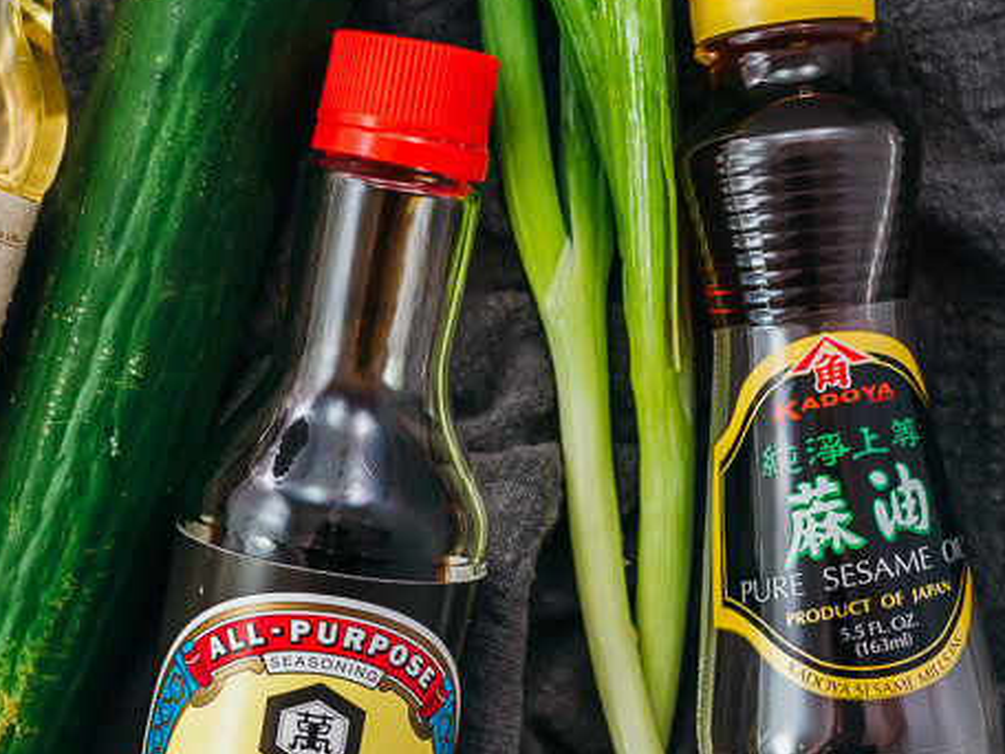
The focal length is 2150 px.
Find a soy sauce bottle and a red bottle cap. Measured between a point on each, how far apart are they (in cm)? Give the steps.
Soy sauce bottle: pixel (314, 642), depth ≈ 36.6 cm
Red bottle cap: pixel (408, 104), depth ≈ 37.1 cm
Gap across the image ≈ 9.4 cm
Depth gap = 37.1 − 36.6 = 0.5 cm
Distance = √(gap across the image² + depth gap²) = √(9.4² + 0.5²) = 9.4 cm
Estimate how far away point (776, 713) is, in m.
0.390
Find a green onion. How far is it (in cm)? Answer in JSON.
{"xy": [571, 307], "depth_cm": 41.5}
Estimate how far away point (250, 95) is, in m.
0.393
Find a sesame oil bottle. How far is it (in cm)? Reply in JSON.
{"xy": [820, 400], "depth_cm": 38.9}
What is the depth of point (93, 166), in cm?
39.8
